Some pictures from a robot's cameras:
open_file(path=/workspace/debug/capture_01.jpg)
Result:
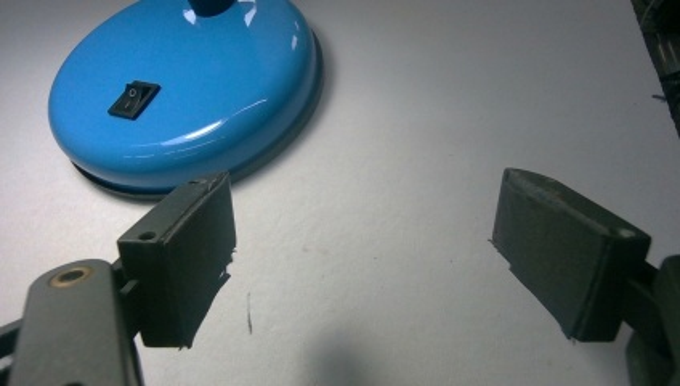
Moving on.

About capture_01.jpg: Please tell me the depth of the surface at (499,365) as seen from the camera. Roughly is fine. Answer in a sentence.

The distance between the lens and the surface at (499,365) is 11 cm.

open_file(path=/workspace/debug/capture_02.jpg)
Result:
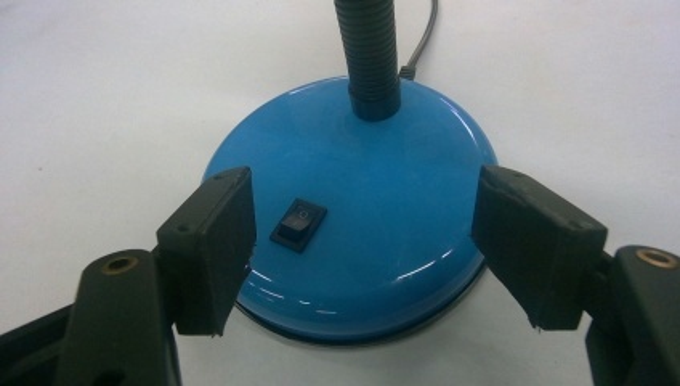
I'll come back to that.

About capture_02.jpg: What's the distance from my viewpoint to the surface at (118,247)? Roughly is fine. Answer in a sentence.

Along the camera's viewing axis, the surface at (118,247) is 18 cm out.

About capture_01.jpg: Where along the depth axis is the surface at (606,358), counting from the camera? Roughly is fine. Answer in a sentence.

The photo places the surface at (606,358) at a depth of 11 cm.

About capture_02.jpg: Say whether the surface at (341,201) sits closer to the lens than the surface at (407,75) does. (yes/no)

Yes

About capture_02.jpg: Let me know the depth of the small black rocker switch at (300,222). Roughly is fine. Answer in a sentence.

The distance from the camera to the small black rocker switch at (300,222) comes out to 14 cm.

